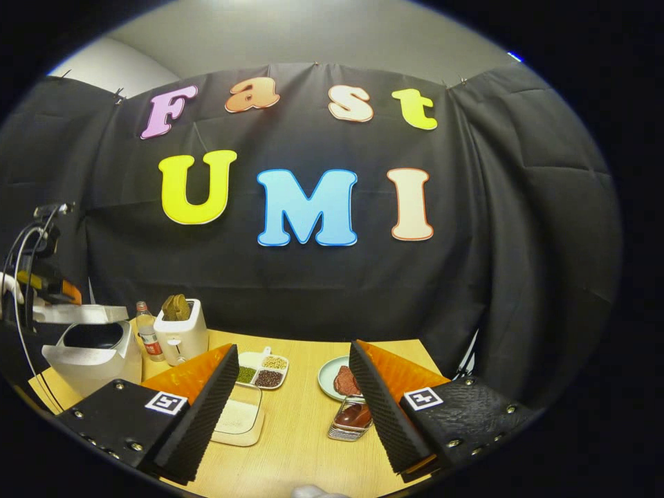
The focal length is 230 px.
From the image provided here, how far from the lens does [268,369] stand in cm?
49.6

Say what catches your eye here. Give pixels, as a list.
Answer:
- bench [297,443]

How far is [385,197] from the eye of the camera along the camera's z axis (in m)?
0.760

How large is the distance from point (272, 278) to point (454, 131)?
108.3 cm

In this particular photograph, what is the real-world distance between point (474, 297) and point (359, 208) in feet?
1.936

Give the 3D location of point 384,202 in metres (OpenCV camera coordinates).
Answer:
(0.189, -0.185, 0.760)

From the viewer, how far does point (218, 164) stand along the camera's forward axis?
0.680m

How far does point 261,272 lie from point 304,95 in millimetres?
826

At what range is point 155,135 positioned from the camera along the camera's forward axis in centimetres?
61.8

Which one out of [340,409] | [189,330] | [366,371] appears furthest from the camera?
[189,330]

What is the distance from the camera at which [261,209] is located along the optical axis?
719mm

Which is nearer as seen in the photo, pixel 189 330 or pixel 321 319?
pixel 189 330

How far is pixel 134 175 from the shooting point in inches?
24.25

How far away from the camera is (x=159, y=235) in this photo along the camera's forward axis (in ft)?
2.220

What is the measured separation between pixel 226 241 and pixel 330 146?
0.541 metres

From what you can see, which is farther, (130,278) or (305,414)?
(130,278)

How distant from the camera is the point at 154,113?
1.944ft

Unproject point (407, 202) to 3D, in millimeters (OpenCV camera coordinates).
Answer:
(278, -190, 766)
